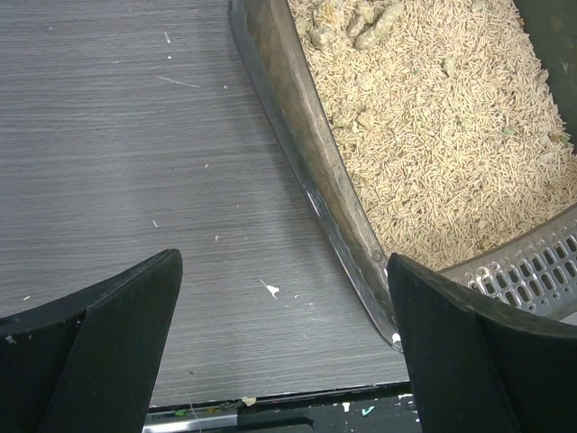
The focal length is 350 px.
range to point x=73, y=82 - 31 cm
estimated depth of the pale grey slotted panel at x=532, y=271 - 26 cm
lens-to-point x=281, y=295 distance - 32 cm
